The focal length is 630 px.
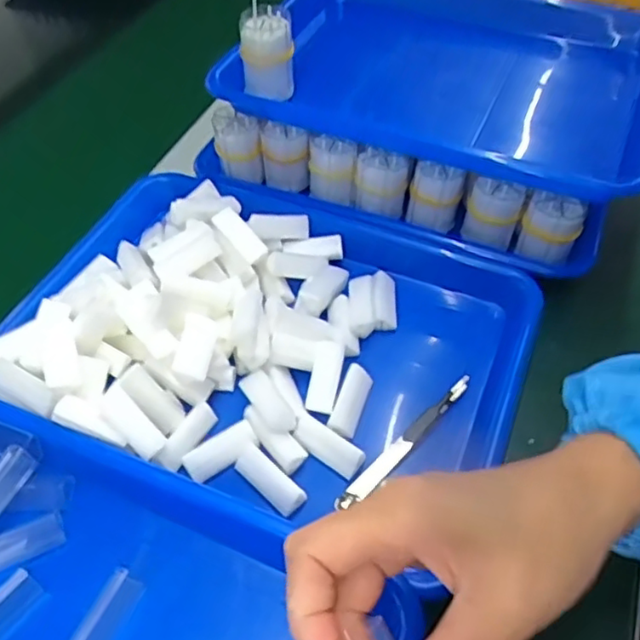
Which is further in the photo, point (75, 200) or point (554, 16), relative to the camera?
point (75, 200)

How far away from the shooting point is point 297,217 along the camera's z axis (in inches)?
19.03

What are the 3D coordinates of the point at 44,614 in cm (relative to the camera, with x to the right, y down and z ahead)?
(-14.5, 15.5, 32.9)

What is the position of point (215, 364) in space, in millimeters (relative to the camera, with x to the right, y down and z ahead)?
(-66, 28, 403)

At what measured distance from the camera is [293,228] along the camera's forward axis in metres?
0.482

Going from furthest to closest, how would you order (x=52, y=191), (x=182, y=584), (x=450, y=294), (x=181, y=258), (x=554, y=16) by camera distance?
(x=52, y=191) > (x=554, y=16) > (x=450, y=294) > (x=181, y=258) > (x=182, y=584)

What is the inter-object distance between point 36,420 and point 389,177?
0.294 metres

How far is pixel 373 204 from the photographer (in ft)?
1.629

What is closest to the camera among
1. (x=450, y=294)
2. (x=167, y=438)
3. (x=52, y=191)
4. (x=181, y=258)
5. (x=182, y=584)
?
(x=182, y=584)

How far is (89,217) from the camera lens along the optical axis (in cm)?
121.5

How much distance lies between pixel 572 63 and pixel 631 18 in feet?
0.187

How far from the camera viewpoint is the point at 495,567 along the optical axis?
22.1 cm

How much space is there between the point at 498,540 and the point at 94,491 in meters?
0.244

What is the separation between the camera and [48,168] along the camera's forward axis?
3.793 feet

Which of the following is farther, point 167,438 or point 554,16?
point 554,16

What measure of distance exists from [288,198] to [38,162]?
81.7 centimetres

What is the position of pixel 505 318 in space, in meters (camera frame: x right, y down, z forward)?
(0.134, -0.001, 0.462)

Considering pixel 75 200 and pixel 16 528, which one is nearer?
pixel 16 528

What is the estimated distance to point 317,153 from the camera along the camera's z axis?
1.633 feet

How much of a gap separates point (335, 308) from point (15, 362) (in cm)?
21.2

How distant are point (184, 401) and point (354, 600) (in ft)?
0.675

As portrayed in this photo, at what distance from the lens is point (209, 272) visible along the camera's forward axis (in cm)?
44.6

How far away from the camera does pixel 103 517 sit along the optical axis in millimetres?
359
